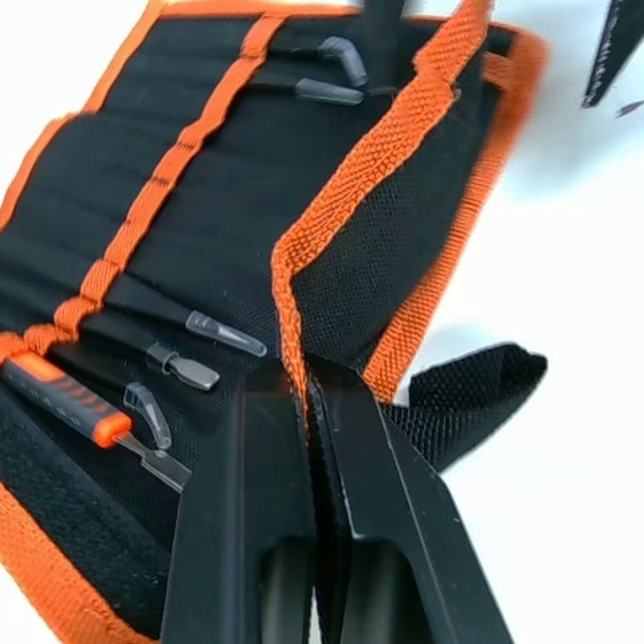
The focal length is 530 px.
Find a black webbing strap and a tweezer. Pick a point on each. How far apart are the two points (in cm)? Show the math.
Black webbing strap: at (466, 396), depth ≈ 11.4 cm
Tweezer: at (129, 294), depth ≈ 16.4 cm
Gap across the image ≈ 8.7 cm
Depth gap = 16.4 - 11.4 = 5.0 cm
Total distance = sqrt(gap across the image^2 + depth gap^2) = sqrt(8.7^2 + 5.0^2) = 10.0 cm
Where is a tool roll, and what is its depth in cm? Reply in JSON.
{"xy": [171, 148], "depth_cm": 19.2}
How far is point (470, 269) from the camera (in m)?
0.14
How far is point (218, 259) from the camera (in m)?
0.16
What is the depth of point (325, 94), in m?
0.18
